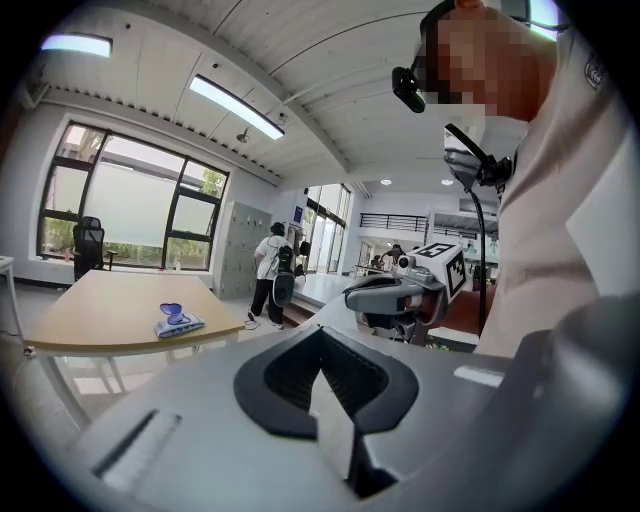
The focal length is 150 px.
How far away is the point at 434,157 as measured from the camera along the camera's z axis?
1.821 meters

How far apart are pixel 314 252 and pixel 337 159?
13.005ft

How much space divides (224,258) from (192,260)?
3.205 ft

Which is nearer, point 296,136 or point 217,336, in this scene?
point 217,336

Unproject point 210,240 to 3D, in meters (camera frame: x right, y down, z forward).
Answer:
(-2.437, -0.283, 2.958)

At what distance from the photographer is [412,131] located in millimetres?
1503

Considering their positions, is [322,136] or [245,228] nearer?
[322,136]

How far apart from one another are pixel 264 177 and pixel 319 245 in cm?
342.5

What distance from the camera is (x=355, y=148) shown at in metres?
2.180

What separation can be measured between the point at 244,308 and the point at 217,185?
9.055ft

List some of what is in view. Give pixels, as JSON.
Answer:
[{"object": "pack", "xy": [178, 321]}]

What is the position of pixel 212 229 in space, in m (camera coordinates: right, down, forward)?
(-2.391, -0.531, 2.958)

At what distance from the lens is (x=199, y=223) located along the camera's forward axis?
2741 millimetres

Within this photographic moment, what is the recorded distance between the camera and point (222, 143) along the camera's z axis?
2.317 meters

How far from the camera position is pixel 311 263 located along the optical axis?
5893 millimetres

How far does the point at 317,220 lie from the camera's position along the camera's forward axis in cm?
578.2

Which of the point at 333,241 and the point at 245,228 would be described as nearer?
the point at 245,228

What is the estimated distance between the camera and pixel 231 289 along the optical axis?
2.794 m
